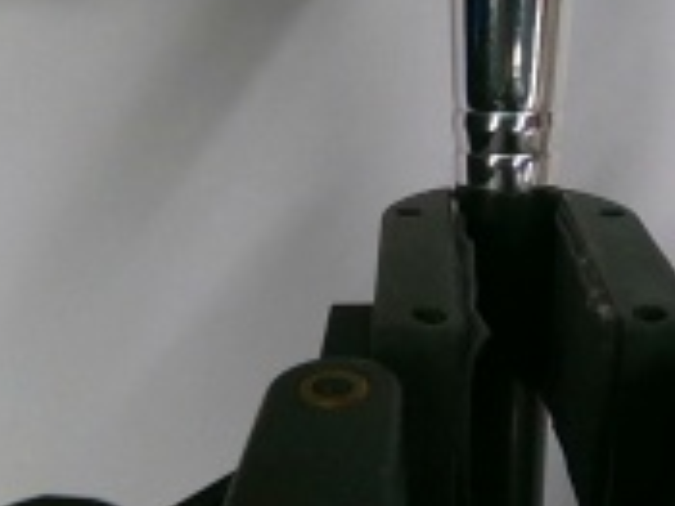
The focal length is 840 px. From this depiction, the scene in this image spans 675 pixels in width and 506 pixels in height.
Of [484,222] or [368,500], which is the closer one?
[368,500]

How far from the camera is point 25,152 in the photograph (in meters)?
0.152

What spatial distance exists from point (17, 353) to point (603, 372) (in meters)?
0.113

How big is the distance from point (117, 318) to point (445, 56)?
71mm

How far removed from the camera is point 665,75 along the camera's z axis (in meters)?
0.127

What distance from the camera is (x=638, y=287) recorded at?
0.076 metres

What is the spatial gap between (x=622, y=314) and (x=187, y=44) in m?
0.097

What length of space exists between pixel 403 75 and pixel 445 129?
0.037ft

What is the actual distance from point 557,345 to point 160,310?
82mm

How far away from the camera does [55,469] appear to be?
15.3cm

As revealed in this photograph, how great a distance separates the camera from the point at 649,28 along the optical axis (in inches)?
5.01

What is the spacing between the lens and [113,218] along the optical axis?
0.149 m

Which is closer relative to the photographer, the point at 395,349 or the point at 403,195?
the point at 395,349

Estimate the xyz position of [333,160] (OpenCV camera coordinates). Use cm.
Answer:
(0.0, -1.5, 14.0)

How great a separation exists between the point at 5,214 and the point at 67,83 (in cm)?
2.5

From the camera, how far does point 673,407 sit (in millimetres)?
72

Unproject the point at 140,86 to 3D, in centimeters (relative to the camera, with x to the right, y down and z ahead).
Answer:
(-3.2, -2.8, 14.7)

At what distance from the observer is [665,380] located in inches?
2.82

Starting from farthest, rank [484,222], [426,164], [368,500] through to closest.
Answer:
[426,164]
[484,222]
[368,500]

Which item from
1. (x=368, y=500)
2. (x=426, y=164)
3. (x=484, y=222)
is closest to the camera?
(x=368, y=500)

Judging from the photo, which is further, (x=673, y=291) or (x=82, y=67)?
(x=82, y=67)

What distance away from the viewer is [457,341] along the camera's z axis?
7.3 cm

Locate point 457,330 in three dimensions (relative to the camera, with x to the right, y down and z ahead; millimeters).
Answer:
(11, 7, 73)
